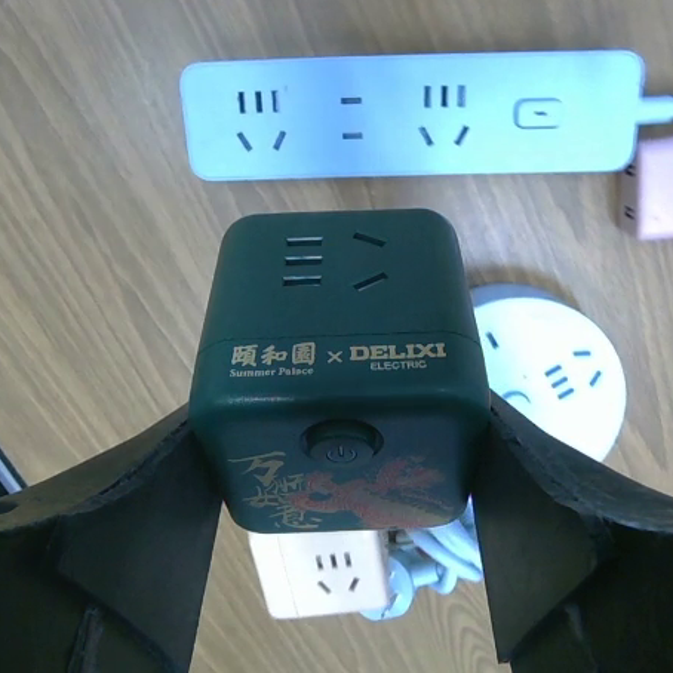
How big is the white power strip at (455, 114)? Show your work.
Physical span ≈ 17.1 cm
Edge pixels: (186, 120), (638, 110)
Span in pixels = √((638 - 186)² + (120 - 110)²) = 452 px
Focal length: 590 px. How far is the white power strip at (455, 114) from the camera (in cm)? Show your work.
Depth = focal length × physical span / span in pixels = 590 × 17.1 / 452 = 22.3 cm
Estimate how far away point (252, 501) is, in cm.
12.9
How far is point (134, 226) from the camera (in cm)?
26.6
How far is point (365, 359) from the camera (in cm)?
11.3
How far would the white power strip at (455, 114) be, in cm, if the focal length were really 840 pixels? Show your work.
Depth = focal length × physical span / span in pixels = 840 × 17.1 / 452 = 31.8 cm
